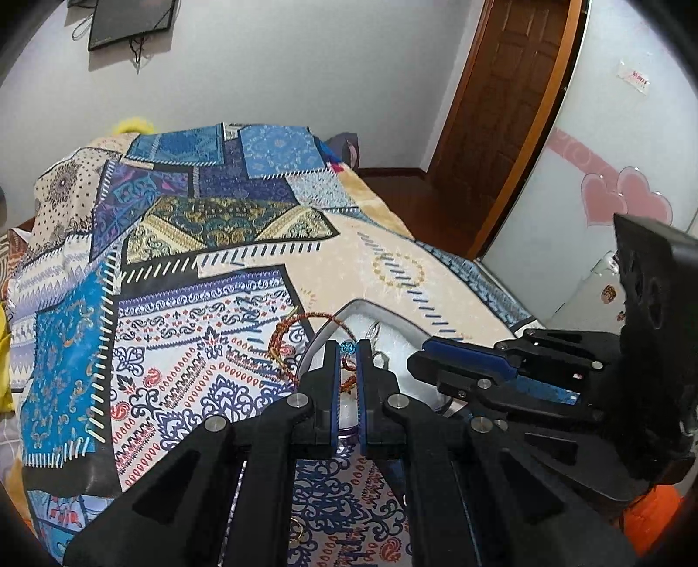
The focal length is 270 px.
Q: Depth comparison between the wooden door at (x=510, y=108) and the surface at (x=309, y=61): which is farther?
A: the wooden door at (x=510, y=108)
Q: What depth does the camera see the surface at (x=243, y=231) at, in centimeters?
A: 26.6 cm
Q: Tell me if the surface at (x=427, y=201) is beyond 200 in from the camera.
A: no
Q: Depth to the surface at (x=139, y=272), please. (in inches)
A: 7.8 in
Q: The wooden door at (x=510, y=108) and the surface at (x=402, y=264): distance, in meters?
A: 1.750 m
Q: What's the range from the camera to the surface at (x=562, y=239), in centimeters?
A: 82.7 cm
